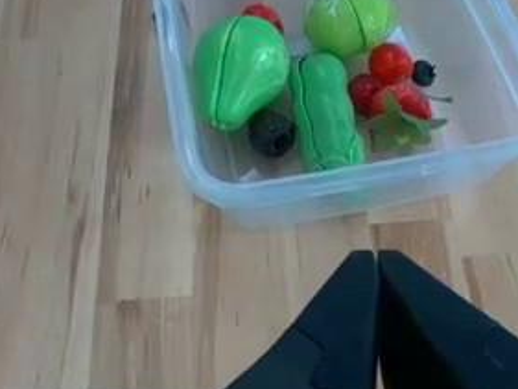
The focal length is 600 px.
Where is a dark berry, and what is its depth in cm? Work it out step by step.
Pixel: (270, 126)
Edges: (253, 116), (287, 150)
Size in the image = √((287 − 253)² + (150 − 116)²) = 48 px
Physical size ≈ 2.6 cm
Distance from the camera = focal length × physical size / size in the image = 600 × 2.6 / 48 = 32.5 cm
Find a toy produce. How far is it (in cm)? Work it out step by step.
Pixel: (242, 52)
Edges: (205, 32), (266, 104)
Size in the image = √((266 − 205)² + (104 − 32)²) = 94 px
Physical size ≈ 4.9 cm
Distance from the camera = focal length × physical size / size in the image = 600 × 4.9 / 94 = 31.3 cm
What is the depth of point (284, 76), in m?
0.313
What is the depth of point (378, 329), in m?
0.080
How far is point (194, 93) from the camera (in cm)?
31.4
